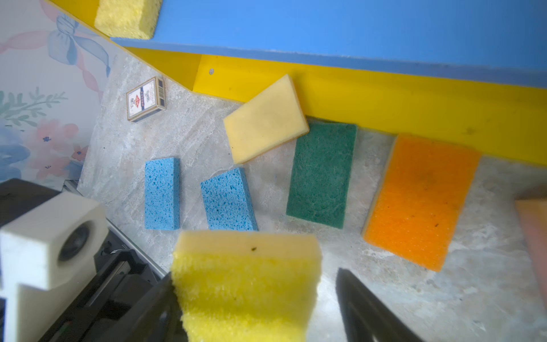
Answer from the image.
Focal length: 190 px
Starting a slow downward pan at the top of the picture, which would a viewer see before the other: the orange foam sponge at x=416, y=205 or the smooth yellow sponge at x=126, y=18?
the smooth yellow sponge
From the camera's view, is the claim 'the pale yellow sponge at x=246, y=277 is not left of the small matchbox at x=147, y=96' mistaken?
no
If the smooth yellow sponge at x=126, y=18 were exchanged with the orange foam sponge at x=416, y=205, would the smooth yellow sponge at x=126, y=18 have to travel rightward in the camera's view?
yes
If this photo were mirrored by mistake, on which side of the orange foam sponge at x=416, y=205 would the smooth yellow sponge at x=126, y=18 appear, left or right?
right
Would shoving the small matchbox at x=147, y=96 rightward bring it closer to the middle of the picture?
yes
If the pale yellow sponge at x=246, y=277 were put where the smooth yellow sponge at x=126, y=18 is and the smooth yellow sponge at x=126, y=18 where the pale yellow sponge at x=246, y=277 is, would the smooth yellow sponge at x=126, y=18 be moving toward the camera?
yes
